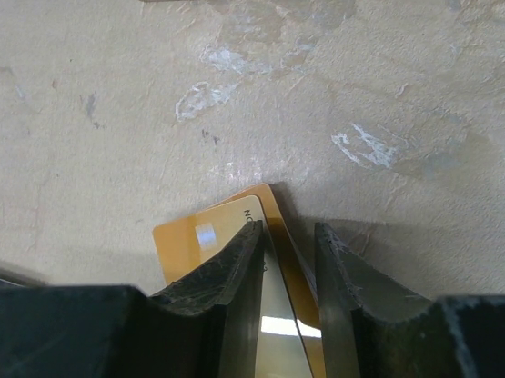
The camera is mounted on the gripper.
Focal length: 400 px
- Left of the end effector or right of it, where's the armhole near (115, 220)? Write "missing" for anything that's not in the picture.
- missing
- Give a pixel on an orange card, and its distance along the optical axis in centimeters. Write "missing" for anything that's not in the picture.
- (195, 243), 16 centimetres
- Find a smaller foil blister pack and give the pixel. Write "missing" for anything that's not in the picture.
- missing
